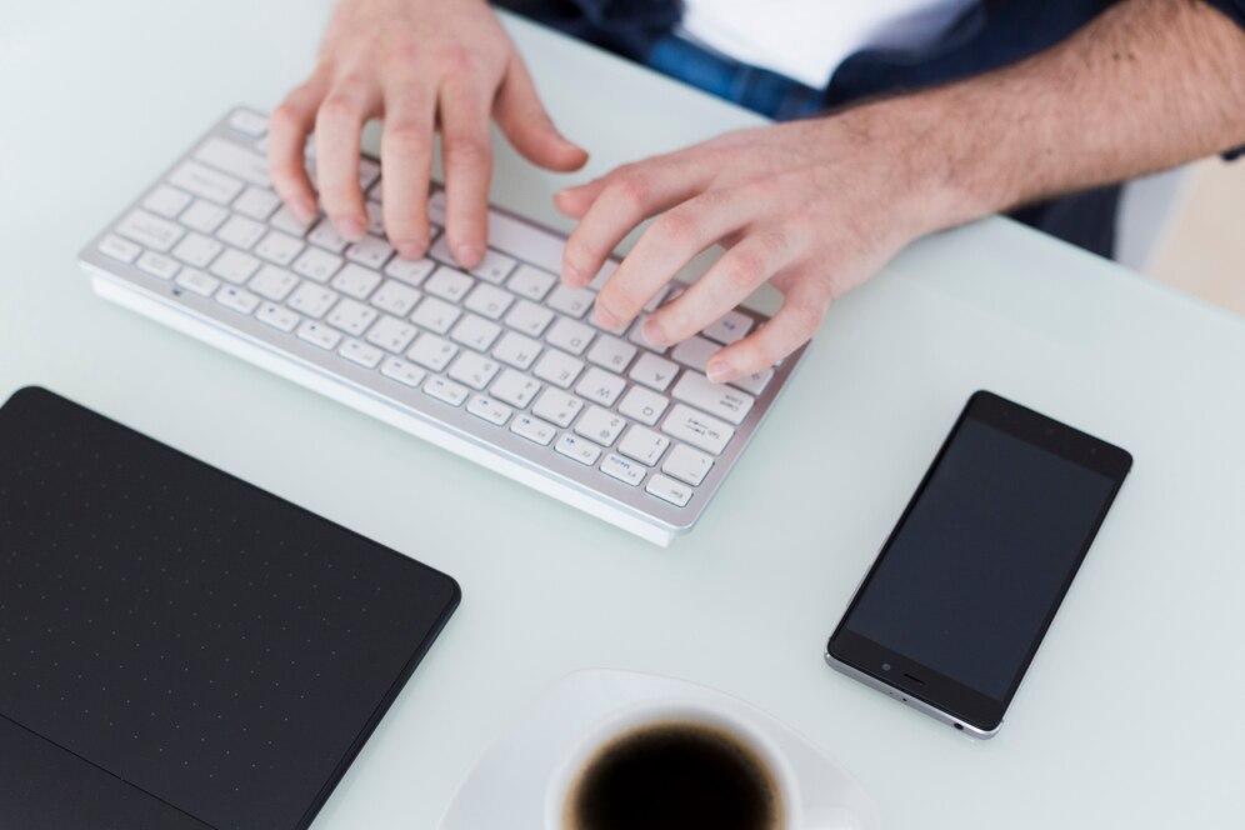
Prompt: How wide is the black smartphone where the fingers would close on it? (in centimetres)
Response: 7.0

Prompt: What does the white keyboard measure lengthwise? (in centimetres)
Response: 28.8

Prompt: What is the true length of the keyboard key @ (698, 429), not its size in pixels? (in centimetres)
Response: 2.7

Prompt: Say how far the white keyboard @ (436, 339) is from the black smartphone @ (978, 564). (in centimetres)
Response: 23.9

